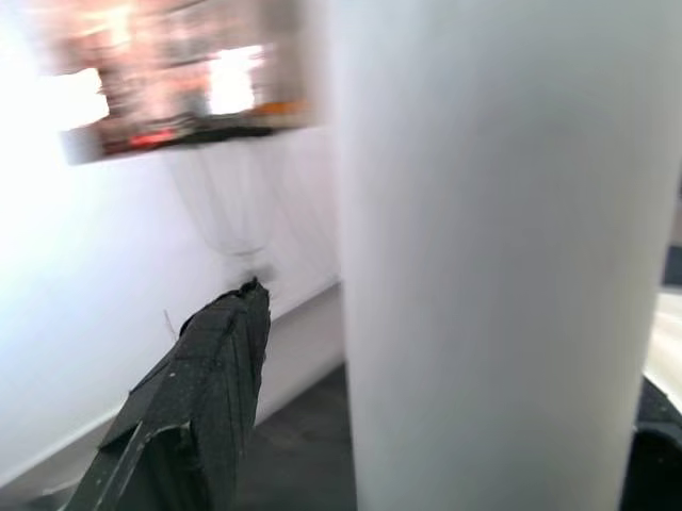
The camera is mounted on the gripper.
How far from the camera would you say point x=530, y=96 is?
0.045 m
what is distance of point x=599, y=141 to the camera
0.045 m
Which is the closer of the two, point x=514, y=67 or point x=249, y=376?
point x=514, y=67
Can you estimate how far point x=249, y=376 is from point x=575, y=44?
0.077 m
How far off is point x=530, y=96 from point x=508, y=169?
0.008 m
